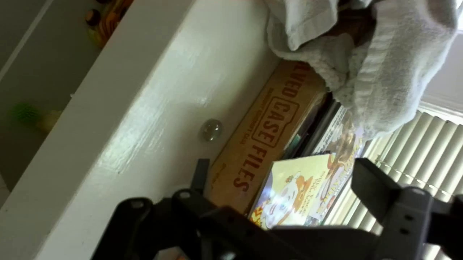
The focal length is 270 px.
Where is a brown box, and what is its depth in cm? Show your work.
Position in the image: (293, 94)
Edge pixels: (241, 121), (285, 149)
Size in pixels = sqrt((285 - 241)**2 + (149 - 121)**2) = 52 px
True size ~ 5.1 cm
Distance = focal length * true size / size in pixels = 270 * 5.1 / 52 = 26.5 cm
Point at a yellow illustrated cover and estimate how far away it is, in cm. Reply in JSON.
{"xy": [298, 174], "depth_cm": 24.9}
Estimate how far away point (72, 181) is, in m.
0.169
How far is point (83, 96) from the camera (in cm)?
19.1
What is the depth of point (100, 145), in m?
0.168
